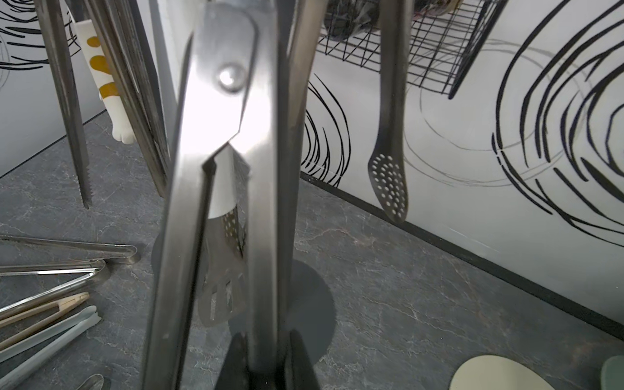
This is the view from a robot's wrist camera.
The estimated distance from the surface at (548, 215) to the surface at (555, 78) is 0.173m.
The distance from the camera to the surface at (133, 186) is 0.487m.
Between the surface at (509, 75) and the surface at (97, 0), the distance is 0.387m.
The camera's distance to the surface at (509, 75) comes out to 0.350m.
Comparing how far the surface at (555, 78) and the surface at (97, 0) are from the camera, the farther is the surface at (555, 78).
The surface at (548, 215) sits 0.432m from the camera.
